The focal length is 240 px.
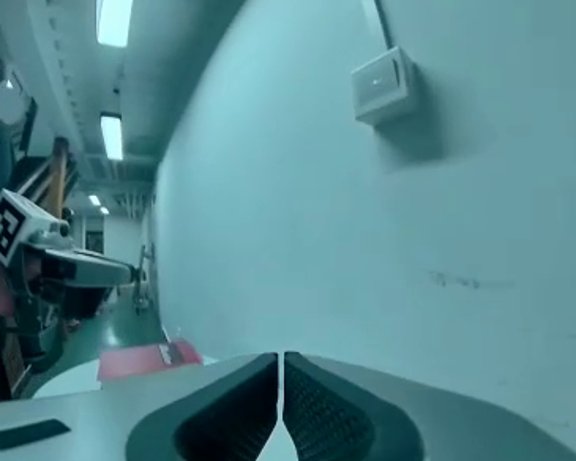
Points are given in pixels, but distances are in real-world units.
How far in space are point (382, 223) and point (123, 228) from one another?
509.9cm

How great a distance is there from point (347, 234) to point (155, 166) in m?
3.902

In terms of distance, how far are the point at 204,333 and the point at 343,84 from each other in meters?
1.179

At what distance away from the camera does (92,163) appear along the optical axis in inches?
122.80

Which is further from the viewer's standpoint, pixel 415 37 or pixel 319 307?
pixel 319 307

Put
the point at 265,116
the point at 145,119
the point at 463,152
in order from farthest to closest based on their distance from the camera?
the point at 145,119
the point at 265,116
the point at 463,152

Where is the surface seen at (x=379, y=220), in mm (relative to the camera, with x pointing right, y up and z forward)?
(137, 16, 345)

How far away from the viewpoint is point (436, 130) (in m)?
0.271

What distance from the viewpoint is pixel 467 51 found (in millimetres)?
222

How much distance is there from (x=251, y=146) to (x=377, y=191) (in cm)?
46.7

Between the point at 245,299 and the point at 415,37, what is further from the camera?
the point at 245,299

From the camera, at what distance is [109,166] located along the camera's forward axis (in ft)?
10.780

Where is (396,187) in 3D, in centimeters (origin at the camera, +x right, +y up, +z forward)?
(15.5, 6.2, 32.1)

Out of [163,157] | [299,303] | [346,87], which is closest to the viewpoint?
[346,87]

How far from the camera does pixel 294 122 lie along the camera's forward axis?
520mm

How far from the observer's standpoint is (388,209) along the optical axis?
0.332 m

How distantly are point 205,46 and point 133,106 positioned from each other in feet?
4.682

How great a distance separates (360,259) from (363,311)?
0.084 meters

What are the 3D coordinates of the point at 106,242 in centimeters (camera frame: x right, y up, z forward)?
(-352.7, -21.3, 395.1)

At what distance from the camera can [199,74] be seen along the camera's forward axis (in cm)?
136.7

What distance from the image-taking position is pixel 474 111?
0.229 meters

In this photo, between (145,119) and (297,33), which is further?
(145,119)

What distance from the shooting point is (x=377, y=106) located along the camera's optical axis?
0.969 ft
